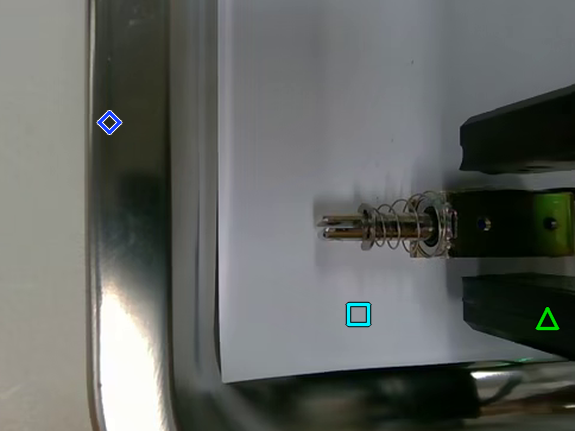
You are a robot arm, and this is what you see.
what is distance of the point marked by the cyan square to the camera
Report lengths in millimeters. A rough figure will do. ~103 millimeters
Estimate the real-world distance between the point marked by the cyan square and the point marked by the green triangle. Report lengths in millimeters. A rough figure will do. ~36 millimeters
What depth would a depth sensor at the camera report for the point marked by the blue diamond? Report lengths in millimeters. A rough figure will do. ~66 millimeters
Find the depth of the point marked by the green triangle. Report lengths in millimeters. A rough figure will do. ~81 millimeters
